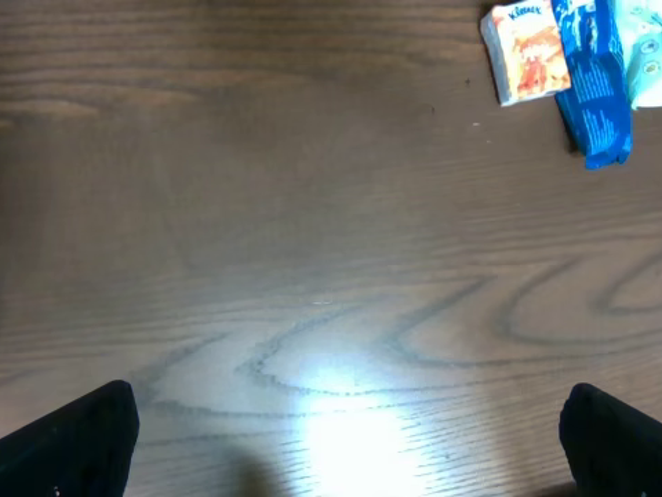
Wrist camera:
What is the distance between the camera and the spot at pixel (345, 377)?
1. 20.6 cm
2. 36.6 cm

2.

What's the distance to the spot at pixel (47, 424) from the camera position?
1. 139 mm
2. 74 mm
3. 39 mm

2.

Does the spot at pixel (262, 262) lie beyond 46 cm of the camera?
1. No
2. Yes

1.

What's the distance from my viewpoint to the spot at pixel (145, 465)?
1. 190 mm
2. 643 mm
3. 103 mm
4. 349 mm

4.

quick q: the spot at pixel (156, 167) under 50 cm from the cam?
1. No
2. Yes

2.

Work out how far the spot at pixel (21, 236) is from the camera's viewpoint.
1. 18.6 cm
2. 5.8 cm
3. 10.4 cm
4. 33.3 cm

4.

